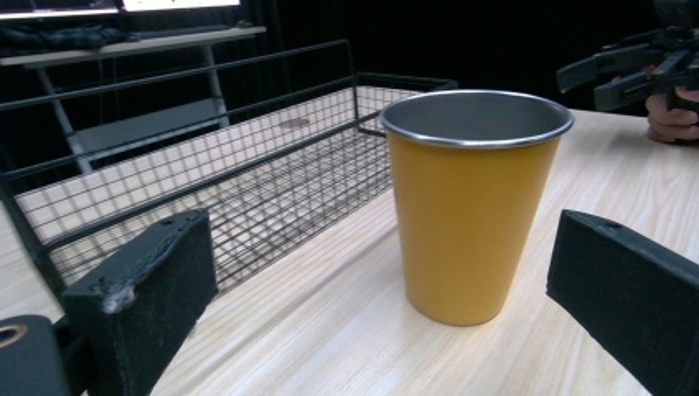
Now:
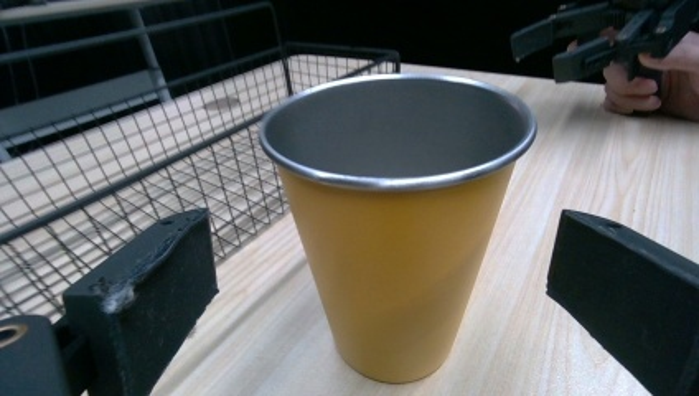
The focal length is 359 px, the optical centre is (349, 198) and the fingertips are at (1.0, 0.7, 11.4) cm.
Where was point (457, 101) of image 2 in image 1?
[512, 108]
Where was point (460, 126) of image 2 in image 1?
[514, 126]
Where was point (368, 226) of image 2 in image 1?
[450, 176]
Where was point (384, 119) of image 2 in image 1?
[455, 122]
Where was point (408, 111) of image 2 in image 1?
[473, 116]
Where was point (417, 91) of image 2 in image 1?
[482, 102]
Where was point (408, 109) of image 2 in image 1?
[473, 115]
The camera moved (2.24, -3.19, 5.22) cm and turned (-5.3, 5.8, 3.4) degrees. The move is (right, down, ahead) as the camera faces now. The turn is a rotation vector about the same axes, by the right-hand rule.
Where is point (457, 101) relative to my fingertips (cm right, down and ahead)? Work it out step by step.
In image 1: (512, 108)
Lens distortion: small
With the camera's turn undone = (512, 108) rotated by (5.3, -5.8, -3.4) degrees = (467, 68)
Disparity in y = 68 - 101 = -33 px
Pixels from centre = 68 - 198 = -130 px
Depth = (focal length * move down - pixels from centre * move ahead) / disparity = (359 * (-3.19) - (-130) * 5.22) / (-33) = (-1145.21 - (-678.6)) / (-33) = -466.61 / (-33) = 14.1 cm
Right of the camera = (x - centre x) * depth / focal length = (457 - 349) * 14.1 / 359 = 4.2 cm
Down from the camera = (y - centre y) * depth / focal length = (101 - 198) * 14.1 / 359 = -3.8 cm
From the fingertips = (right, down, depth) - fingertips = (4.2, -3.8, 14.1) - (1.0, 0.7, 11.4) = (3.2, -4.5, 2.7) cm
Would closing now pinch that exact spot? no
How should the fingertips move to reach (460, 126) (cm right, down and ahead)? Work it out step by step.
In image 1: (514, 126)
Lens distortion: small
With the camera's turn undone = (514, 126) rotated by (5.3, -5.8, -3.4) degrees = (470, 86)
Disparity in y = 86 - 126 = -40 px
Pixels from centre = 86 - 198 = -112 px
Depth = (focal length * move down - pixels from centre * move ahead) / disparity = (359 * (-3.19) - (-112) * 5.22) / (-40) = (-1145.21 - (-584.64)) / (-40) = -560.57 / (-40) = 14.0 cm
Right of the camera = (x - centre x) * depth / focal length = (460 - 349) * 14.0 / 359 = 4.3 cm
Down from the camera = (y - centre y) * depth / focal length = (126 - 198) * 14.0 / 359 = -2.8 cm
From the fingertips = (right, down, depth) - fingertips = (4.3, -2.8, 14.0) - (1.0, 0.7, 11.4) = (3.3, -3.5, 2.6) cm
Would closing now pinch that exact spot? no
